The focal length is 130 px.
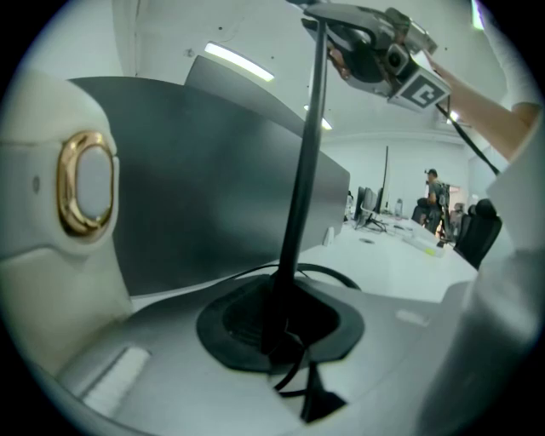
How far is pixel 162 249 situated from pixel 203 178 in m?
0.10

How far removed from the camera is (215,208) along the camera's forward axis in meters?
0.16

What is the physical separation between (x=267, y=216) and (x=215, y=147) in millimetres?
135

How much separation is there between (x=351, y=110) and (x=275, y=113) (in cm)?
413.7

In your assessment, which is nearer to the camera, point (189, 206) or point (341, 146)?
point (189, 206)

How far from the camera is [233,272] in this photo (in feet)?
0.68

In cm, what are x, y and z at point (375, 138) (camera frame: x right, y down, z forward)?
(309.2, -237.7, 294.3)

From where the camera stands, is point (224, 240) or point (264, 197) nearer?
point (224, 240)

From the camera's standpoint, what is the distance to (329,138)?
3.92 meters

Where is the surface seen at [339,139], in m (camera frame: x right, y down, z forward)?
(2.237, -2.626, 3.705)

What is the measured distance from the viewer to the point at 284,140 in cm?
20.7

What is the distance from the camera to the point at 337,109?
2808 millimetres

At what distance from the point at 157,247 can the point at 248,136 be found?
188 mm

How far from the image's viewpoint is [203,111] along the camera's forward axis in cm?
11.6

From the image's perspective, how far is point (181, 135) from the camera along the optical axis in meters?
0.11

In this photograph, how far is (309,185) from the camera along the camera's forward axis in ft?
0.26

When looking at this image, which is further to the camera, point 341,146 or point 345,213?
point 341,146
